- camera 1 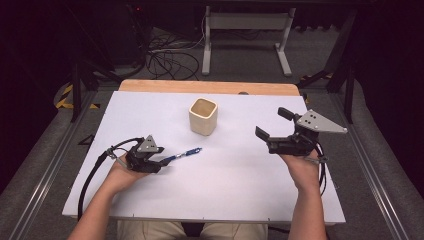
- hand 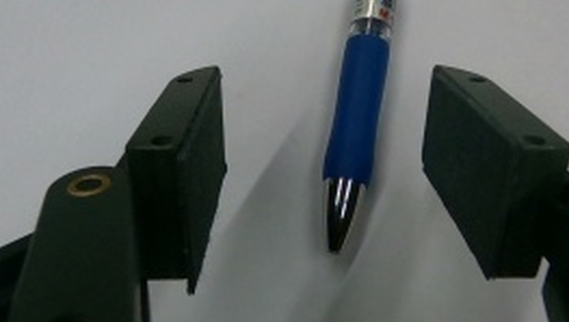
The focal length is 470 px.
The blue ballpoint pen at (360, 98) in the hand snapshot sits 4.5 in from the camera.
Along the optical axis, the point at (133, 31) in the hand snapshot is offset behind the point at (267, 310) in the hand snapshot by 1.3 in.
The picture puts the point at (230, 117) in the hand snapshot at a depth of 5.0 in.
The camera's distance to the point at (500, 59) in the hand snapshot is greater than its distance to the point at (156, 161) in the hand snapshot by 2.0 in.
